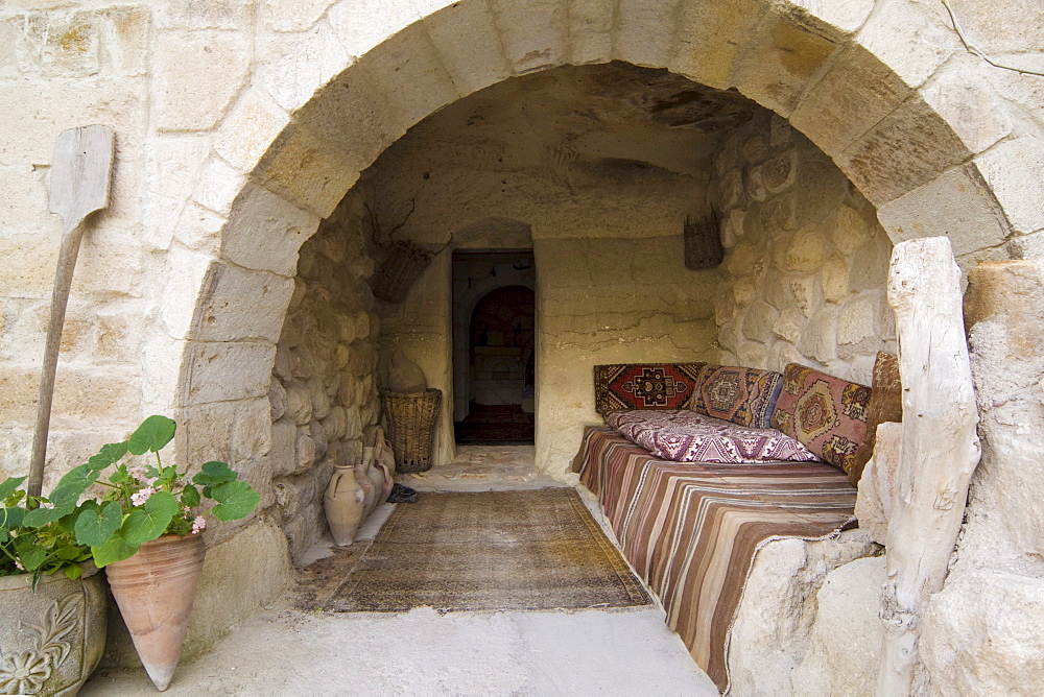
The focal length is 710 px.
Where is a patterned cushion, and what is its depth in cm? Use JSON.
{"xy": [704, 438], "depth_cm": 353.3}
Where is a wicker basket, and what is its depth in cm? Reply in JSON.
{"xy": [412, 427], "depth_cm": 496.1}
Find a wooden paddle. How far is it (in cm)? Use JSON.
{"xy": [73, 208], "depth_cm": 248.1}
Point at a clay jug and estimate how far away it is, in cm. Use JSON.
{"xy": [343, 505], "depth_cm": 357.3}
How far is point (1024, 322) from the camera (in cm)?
171.1
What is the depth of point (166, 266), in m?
2.496
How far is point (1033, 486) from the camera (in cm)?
164.3
